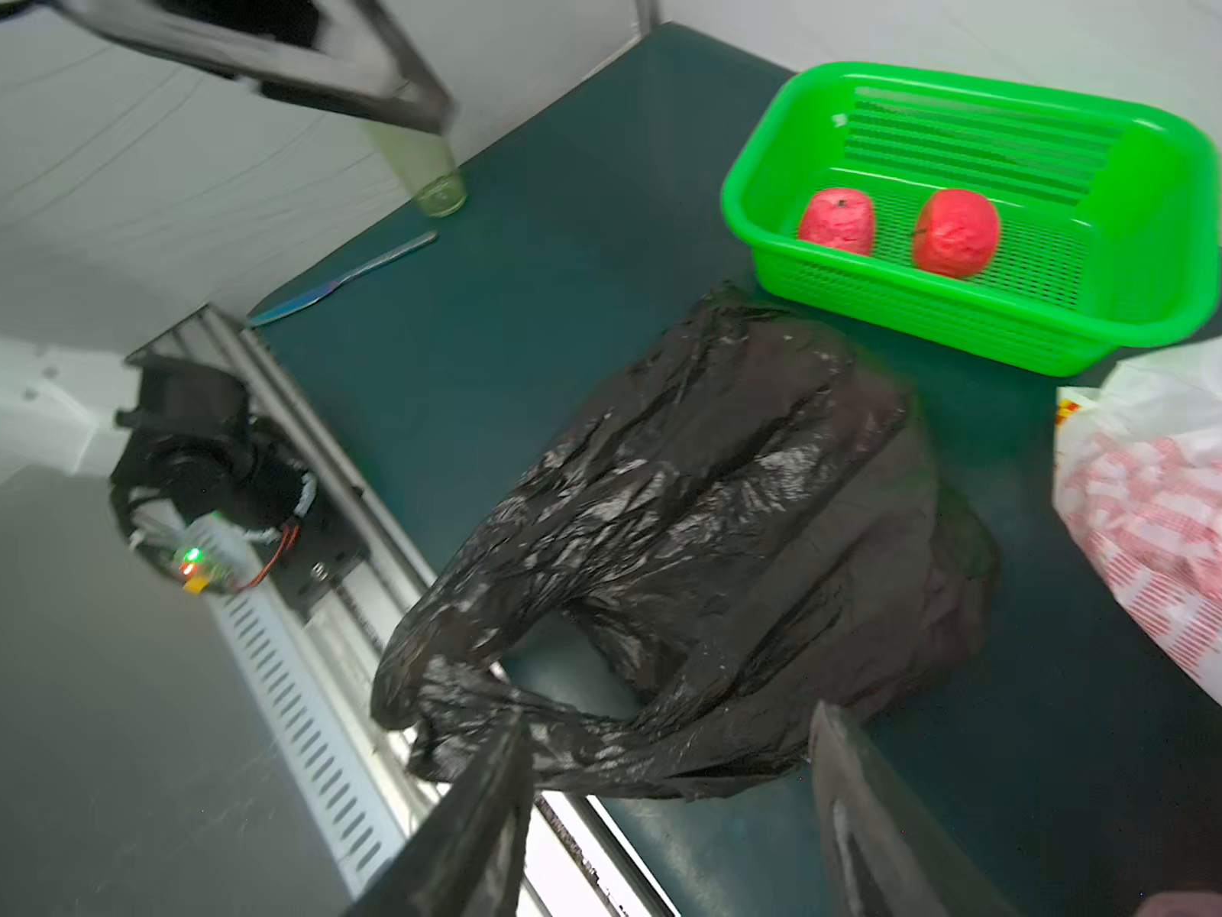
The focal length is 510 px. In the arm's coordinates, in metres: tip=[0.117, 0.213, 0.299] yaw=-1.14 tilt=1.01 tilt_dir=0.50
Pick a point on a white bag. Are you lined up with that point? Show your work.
White bag: pixel (1217, 498)
Where the gripper would land if it went straight down: (702, 770)
Gap right in the picture: about 0.319 m
Gap up in the picture: about 0.133 m
Picture right, in the arm's axes = (cos(yaw), sin(yaw)) = (cos(-1.14), sin(-1.14)) = (0.418, -0.909)
Picture up, in the arm's axes = (-sin(yaw), cos(yaw)) = (0.909, 0.418)
Move = gap right * picture right + gap up * picture up = 0.319 * (0.418, -0.909) + 0.133 * (0.909, 0.418) = (0.254, -0.234) m
Goal = tip + move = (0.117, 0.213) + (0.254, -0.234) = (0.371, -0.021) m
Length of the move = sqrt(0.254^2 + (-0.234)^2) = 0.345 m
Lined up (within 0.02 m)? 0.345 >= 0.02, so no
